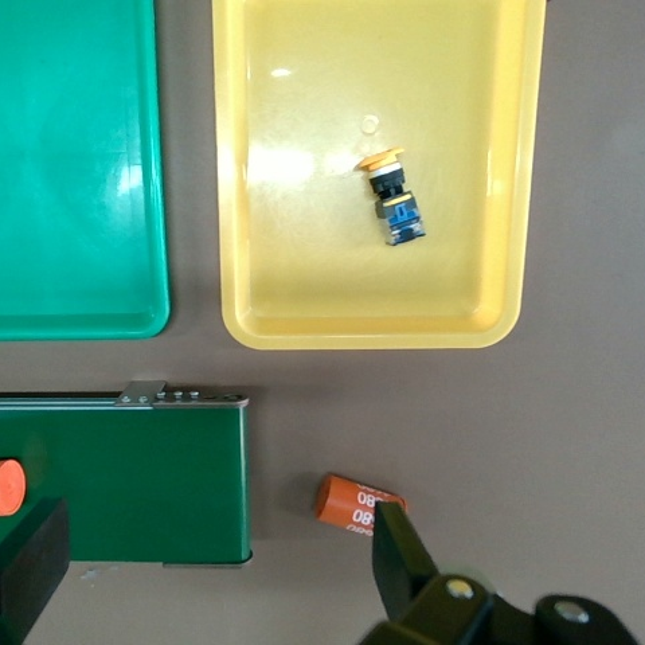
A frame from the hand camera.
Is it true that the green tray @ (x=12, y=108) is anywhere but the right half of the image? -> yes
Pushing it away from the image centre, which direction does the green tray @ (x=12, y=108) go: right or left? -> left
